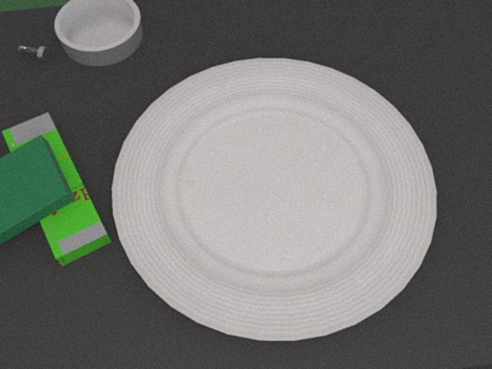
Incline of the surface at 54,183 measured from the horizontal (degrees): 11°
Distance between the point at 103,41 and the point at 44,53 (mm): 47 mm
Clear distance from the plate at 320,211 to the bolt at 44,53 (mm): 105 mm
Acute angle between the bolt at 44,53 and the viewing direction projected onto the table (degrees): 76°
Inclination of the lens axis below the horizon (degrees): 60°
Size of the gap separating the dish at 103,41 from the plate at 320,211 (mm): 58 mm
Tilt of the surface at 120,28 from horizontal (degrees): 0°
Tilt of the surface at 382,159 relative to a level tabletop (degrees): 14°
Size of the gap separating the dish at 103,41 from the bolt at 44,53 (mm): 11 mm
